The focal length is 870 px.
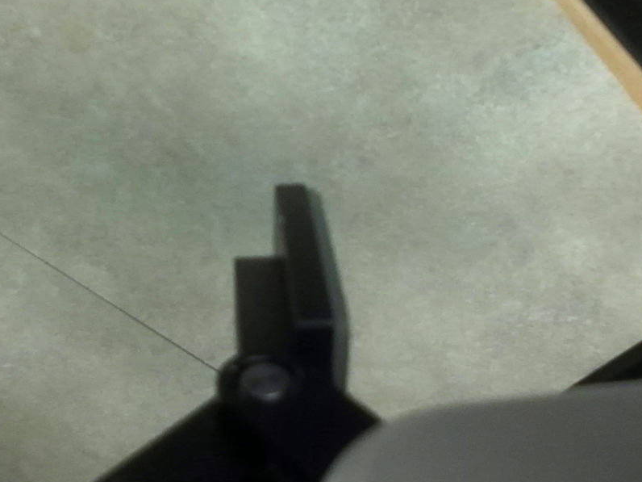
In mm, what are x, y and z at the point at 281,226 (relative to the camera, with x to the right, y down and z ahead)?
(-6, -2, 131)

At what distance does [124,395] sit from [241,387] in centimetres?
21.9

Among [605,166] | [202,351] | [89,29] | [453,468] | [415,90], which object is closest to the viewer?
[453,468]

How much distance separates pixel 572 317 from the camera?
1.006ft

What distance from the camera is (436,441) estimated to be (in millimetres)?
81

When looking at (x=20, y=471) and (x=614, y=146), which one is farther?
(x=20, y=471)

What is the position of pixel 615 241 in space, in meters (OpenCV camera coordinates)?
(0.094, 0.000, 0.288)

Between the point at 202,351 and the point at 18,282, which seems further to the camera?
the point at 202,351

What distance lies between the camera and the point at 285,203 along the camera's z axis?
136 mm

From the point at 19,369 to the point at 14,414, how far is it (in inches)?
0.94

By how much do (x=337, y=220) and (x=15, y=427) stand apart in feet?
0.49

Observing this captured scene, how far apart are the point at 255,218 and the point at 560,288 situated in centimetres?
10.6

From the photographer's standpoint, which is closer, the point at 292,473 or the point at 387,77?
the point at 292,473

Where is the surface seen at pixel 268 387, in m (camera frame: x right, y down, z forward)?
(-0.007, 0.018, 0.106)

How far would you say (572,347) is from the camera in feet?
1.03

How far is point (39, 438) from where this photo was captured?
0.32 meters

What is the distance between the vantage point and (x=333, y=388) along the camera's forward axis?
10.7 centimetres

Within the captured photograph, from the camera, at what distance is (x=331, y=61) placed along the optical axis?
0.24 m

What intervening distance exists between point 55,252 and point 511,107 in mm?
146

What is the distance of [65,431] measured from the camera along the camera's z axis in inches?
12.70

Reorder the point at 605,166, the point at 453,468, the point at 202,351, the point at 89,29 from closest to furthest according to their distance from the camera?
the point at 453,468 < the point at 89,29 < the point at 605,166 < the point at 202,351

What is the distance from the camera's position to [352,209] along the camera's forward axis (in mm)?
271

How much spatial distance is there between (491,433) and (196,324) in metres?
0.22
